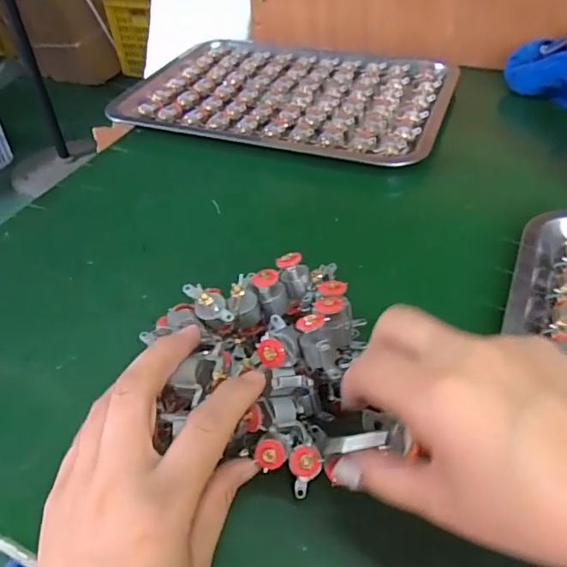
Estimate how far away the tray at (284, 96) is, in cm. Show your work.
Endpoints: (123, 92), (443, 123)
Physical size: about 36.7 cm
Apparent size = sqrt((443 - 123)^2 + (123 - 92)^2) = 321 px
Focal length: about 540 px
Distance = focal length * physical size / apparent size = 540 * 36.7 / 321 = 61.7 cm
